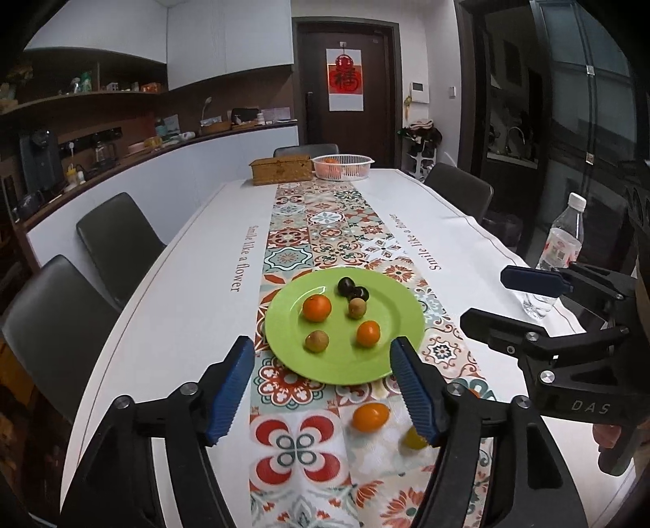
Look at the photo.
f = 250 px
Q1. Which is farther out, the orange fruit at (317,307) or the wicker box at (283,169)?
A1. wicker box

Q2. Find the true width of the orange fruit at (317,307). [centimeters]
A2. 3.9

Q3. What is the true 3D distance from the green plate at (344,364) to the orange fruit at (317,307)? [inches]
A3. 3.4

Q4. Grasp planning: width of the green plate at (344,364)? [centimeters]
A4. 21.3

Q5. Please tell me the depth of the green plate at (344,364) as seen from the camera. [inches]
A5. 11.2

